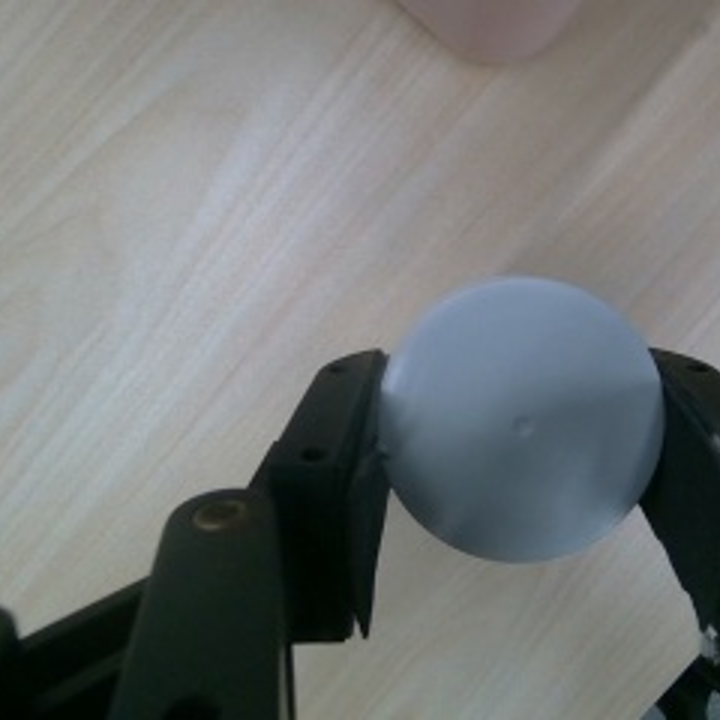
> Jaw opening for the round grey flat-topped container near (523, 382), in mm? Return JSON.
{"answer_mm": 40}
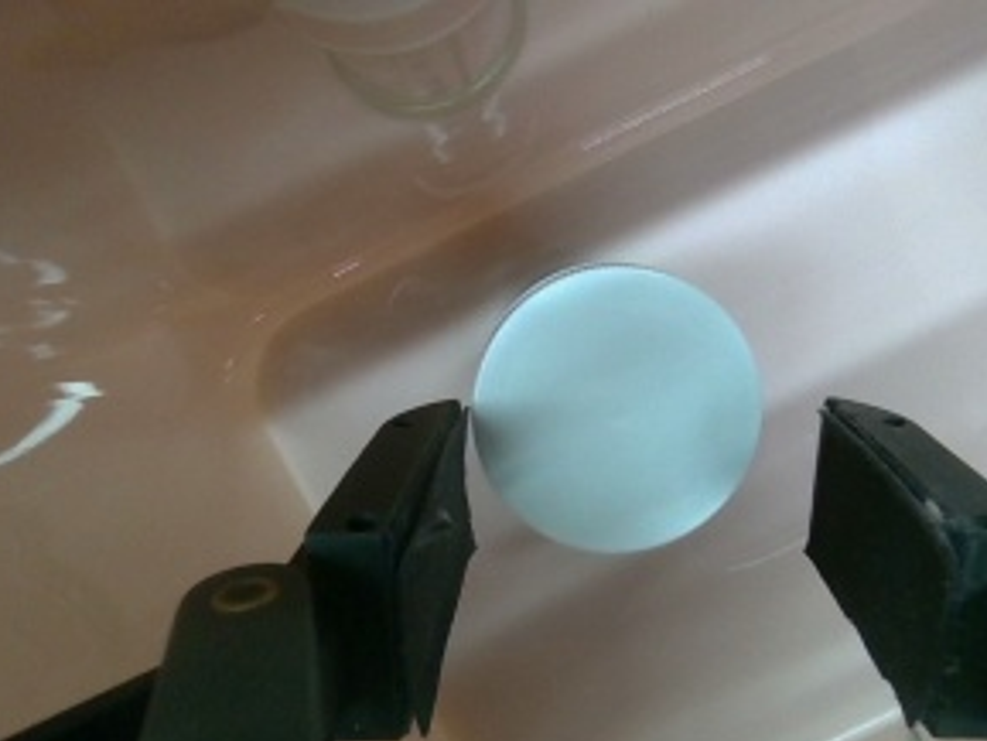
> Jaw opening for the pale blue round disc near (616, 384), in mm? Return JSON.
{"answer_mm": 35}
